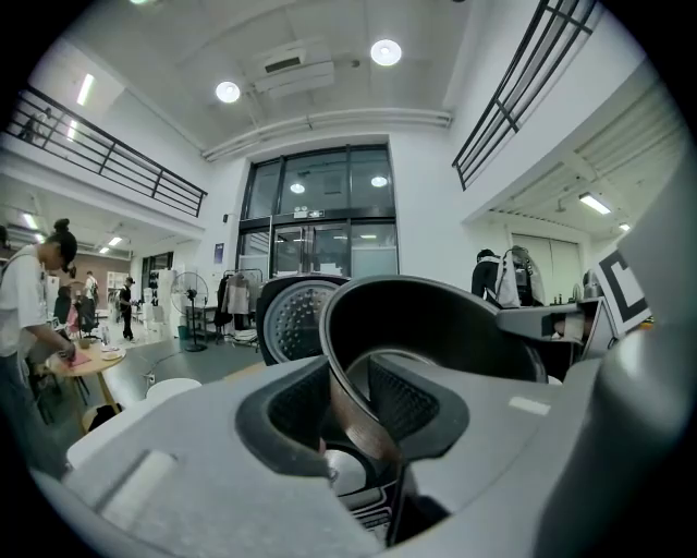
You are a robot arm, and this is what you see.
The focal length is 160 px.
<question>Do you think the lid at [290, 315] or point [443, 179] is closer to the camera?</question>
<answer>Closer: the lid at [290, 315]</answer>
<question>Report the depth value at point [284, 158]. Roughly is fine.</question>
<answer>345 cm, roughly.</answer>
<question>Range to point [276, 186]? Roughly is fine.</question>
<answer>Close to 335 cm.</answer>
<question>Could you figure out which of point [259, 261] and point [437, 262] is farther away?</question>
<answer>Probably point [259, 261].</answer>
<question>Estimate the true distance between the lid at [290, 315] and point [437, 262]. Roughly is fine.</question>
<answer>Just about 281 cm.</answer>
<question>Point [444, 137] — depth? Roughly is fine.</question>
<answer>It's roughly 263 cm from the lens.</answer>
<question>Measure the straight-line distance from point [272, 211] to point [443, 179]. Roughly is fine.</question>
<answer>That's roughly 358 cm.</answer>
